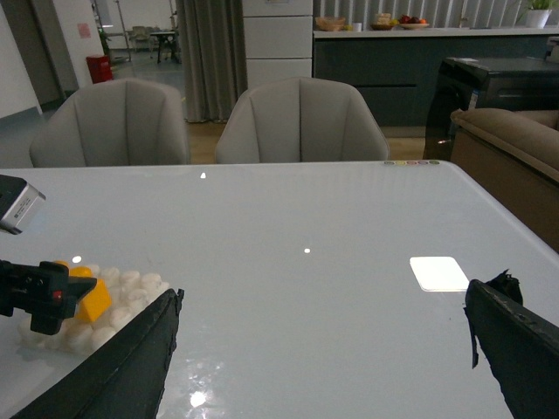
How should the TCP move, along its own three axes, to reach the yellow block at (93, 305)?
Using the gripper's own axes, the move from the fingertips to the yellow block at (93, 305) is 213mm to the left, 207mm down and 201mm forward.
